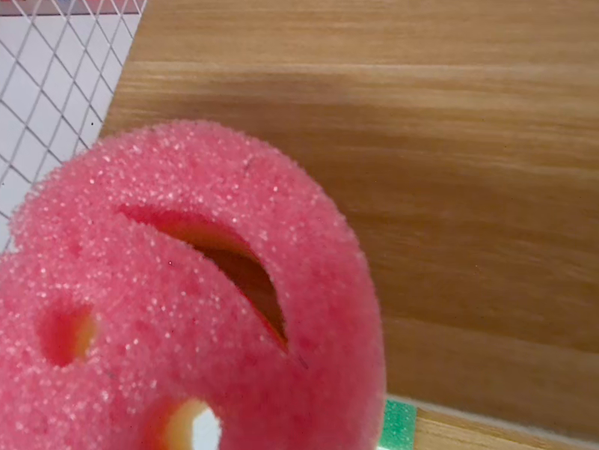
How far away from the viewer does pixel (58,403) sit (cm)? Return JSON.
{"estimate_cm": 10.9}
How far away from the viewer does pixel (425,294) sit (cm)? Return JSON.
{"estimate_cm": 14.1}
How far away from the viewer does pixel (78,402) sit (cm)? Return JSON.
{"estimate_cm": 10.9}
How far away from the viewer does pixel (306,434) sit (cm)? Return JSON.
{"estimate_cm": 10.1}
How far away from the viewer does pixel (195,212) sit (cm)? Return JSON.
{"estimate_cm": 11.9}
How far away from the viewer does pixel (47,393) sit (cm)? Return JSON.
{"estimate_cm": 11.0}
